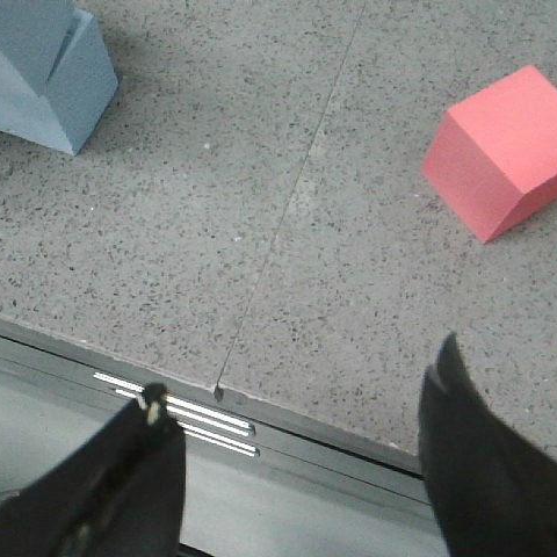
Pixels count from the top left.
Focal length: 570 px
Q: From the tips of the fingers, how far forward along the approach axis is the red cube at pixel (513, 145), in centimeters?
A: Still 20.2 centimeters.
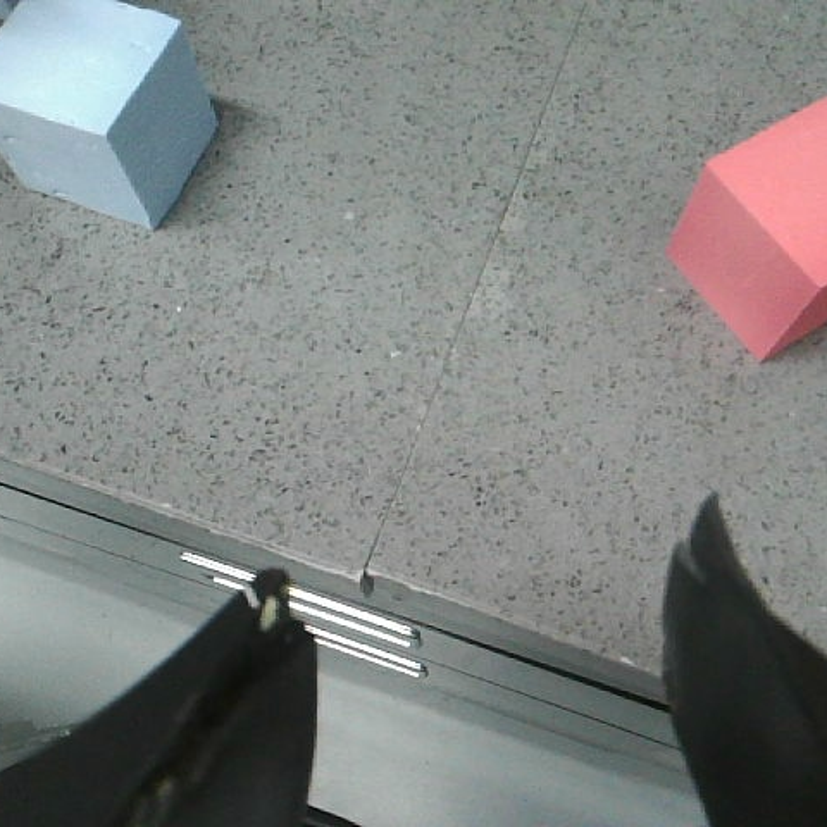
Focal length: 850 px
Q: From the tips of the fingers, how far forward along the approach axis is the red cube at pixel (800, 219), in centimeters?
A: Still 20.1 centimeters.
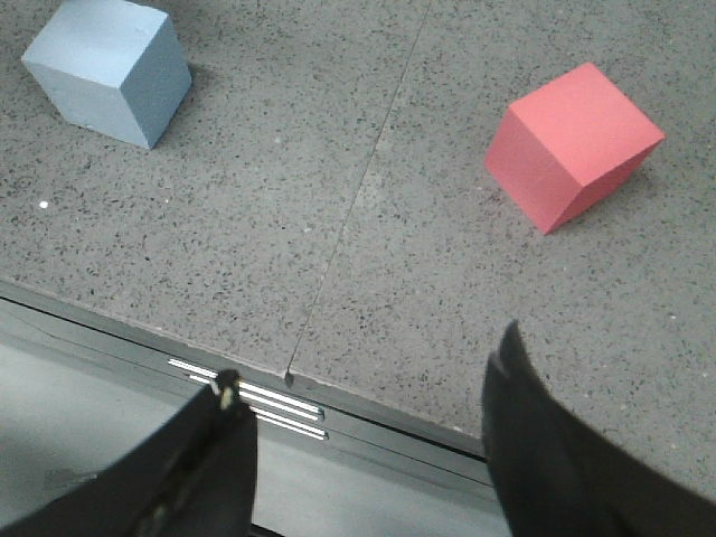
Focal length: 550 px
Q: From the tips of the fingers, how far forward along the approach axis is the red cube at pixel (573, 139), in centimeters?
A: Still 20.3 centimeters.
